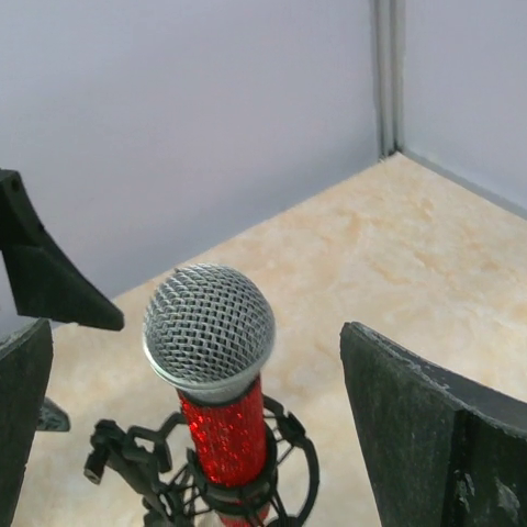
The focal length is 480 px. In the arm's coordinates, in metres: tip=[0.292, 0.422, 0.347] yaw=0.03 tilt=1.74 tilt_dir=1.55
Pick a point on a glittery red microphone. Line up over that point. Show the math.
Glittery red microphone: at (210, 328)
Going straight down, the gripper lands at: (220, 393)
Error right in the image ≈ 0.000 m
Error up in the image ≈ 0.016 m
Image right, in the arm's axes = (cos(yaw), sin(yaw)) = (cos(0.03), sin(0.03)) = (1.000, 0.030)
Image up, in the arm's axes = (-sin(yaw), cos(yaw)) = (-0.030, 1.000)
Move = error right · image right + error up · image up = 0.000 · (1.000, 0.030) + 0.016 · (-0.030, 1.000) = (0.000, 0.016) m
Goal = tip + move = (0.292, 0.422) + (0.000, 0.016) = (0.292, 0.438) m
Distance to move = √(0.000² + 0.016²) = 0.016 m
Lined up before the move (within 0.02 m)? 0.016 < 0.02, so yes
